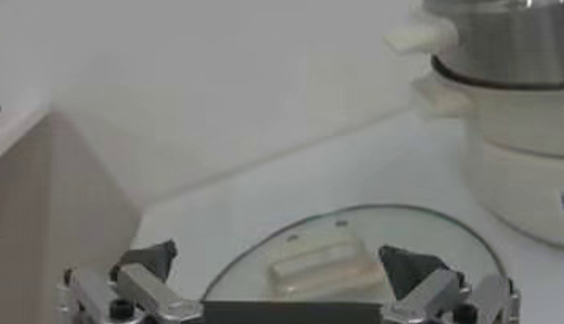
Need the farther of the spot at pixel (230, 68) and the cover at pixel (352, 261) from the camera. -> the spot at pixel (230, 68)
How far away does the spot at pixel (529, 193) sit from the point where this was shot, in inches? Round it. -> 16in
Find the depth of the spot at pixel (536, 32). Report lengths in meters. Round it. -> 0.33m
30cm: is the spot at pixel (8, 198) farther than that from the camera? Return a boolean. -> true
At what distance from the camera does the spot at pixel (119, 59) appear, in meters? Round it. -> 0.71m
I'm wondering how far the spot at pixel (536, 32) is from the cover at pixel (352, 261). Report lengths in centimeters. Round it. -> 23cm
